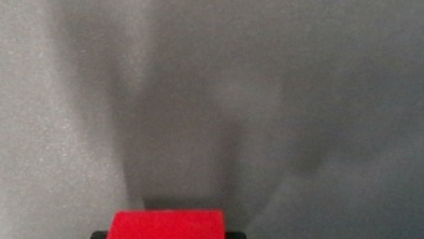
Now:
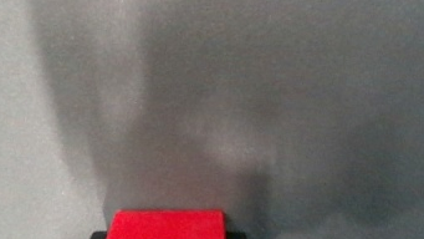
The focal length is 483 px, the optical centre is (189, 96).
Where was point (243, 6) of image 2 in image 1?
[118, 15]
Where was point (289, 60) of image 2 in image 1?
[159, 60]
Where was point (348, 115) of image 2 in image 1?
[210, 106]
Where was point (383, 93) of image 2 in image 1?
[237, 88]
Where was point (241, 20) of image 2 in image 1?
[118, 27]
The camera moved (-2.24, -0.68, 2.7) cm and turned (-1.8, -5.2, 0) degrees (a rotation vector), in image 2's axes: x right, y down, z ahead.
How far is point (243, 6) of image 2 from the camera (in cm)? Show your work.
In image 1: (118, 15)
Lens distortion: small
Without the rotation = (118, 15) rotated by (1.8, 5.2, 0) degrees = (162, 0)
Shift in x = 162 - 243 = -81 px
Pixels from centre = 162 - 189 = -27 px
Depth = (focal length × move right - pixels from centre × move ahead) / shift = (483 × (-2.24) - (-27) × 2.7) / (-81) = (-1081.92 - (-72.9)) / (-81) = -1009.02 / (-81) = 12.5 cm
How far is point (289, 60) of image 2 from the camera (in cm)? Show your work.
In image 1: (159, 60)
Lens distortion: small
Without the rotation = (159, 60) rotated by (1.8, 5.2, 0) degrees = (203, 45)
Shift in x = 203 - 289 = -86 px
Pixels from centre = 203 - 189 = 14 px
Depth = (focal length × move right - pixels from centre × move ahead) / shift = (483 × (-2.24) - 14 × 2.7) / (-86) = (-1081.92 - 37.8) / (-86) = -1119.72 / (-86) = 13.0 cm
